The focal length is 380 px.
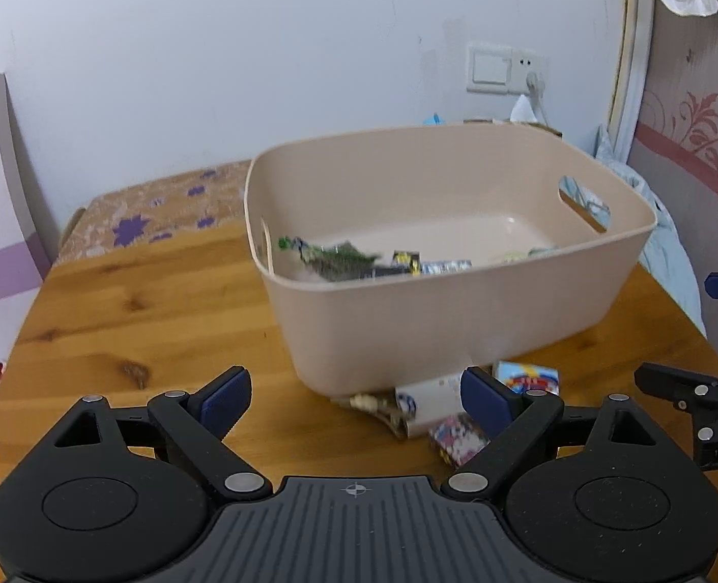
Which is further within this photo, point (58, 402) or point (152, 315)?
point (152, 315)

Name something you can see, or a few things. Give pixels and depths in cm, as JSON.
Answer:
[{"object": "wall socket", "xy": [506, 70], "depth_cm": 56.0}, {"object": "bin", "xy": [460, 325], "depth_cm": 21.3}, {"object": "table", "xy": [144, 304], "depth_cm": 33.9}]

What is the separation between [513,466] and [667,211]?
77.6 centimetres

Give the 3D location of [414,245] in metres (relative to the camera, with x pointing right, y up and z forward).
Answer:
(0.057, 0.047, 0.383)

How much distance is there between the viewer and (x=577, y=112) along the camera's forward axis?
64.5 cm

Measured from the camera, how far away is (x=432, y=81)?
56.1 centimetres

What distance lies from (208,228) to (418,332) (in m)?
0.328

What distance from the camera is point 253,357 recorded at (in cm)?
29.2

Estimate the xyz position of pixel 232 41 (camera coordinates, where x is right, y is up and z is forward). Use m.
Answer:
(-0.186, 0.368, 0.449)

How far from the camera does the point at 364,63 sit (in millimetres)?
520

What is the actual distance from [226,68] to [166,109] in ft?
0.376

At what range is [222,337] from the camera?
30.8cm

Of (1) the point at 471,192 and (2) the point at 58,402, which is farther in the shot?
(1) the point at 471,192

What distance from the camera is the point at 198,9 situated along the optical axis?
0.399 m

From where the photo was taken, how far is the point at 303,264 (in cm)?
34.5

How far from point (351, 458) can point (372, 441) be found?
0.059 feet

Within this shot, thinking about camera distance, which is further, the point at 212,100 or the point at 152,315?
the point at 212,100

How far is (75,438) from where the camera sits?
0.070m
